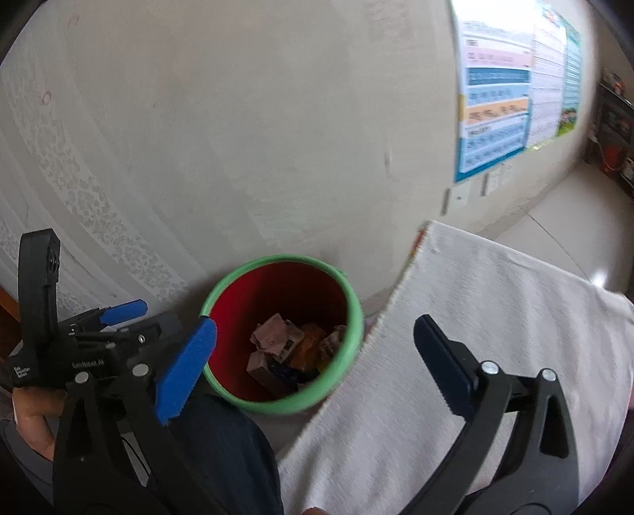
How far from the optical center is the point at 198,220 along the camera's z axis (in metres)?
0.351

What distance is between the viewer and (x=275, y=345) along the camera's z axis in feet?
1.336

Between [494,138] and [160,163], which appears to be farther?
[494,138]

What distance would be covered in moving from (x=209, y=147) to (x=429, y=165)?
41.6 centimetres

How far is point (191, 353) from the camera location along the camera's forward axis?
0.083 m

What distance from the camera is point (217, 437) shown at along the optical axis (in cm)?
19.8

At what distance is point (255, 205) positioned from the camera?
375 mm

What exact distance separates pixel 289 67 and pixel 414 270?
0.331m

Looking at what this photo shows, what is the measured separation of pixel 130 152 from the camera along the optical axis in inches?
9.33

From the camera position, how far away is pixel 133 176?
260mm

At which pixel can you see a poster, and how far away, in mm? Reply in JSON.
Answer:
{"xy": [495, 98], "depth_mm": 369}

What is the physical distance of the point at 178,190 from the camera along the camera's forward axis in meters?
0.306

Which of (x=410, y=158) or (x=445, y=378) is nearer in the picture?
(x=445, y=378)

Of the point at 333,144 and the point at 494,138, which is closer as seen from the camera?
the point at 333,144

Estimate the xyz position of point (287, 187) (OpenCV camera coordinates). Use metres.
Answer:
(-0.043, -0.096, 0.375)

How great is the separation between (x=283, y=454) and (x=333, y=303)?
0.246 m

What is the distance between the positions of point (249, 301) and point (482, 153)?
642mm

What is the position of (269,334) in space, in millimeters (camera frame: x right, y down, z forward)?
(-83, 156, 416)
